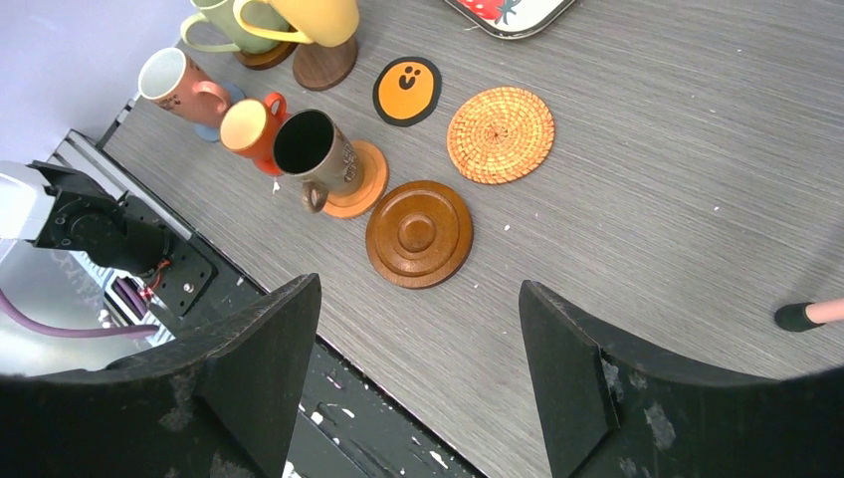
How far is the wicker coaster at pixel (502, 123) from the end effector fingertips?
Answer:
32.3 cm
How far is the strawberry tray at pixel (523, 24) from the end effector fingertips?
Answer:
40.9 cm
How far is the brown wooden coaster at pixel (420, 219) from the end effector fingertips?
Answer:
28.0 cm
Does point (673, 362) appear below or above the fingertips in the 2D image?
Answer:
below
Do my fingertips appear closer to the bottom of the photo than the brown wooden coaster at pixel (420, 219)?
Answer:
yes
